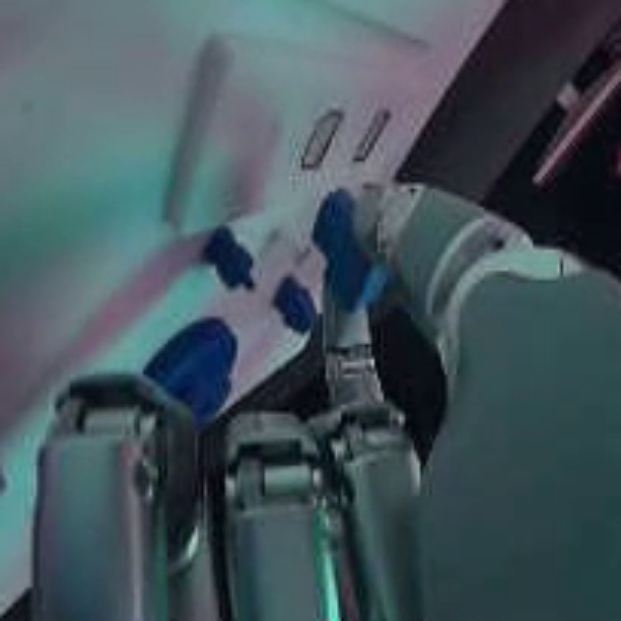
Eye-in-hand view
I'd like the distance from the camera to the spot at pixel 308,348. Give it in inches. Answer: About 15.2 in from the camera.
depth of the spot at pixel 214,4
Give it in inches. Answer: Looks like 3.8 in.
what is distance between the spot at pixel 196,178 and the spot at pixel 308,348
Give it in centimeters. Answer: Roughly 27.1 cm.
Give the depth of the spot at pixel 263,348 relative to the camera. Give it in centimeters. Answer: That's 28.9 cm.
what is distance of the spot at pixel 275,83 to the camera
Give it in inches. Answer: 4.9 in or so.
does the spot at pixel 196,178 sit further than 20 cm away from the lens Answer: no
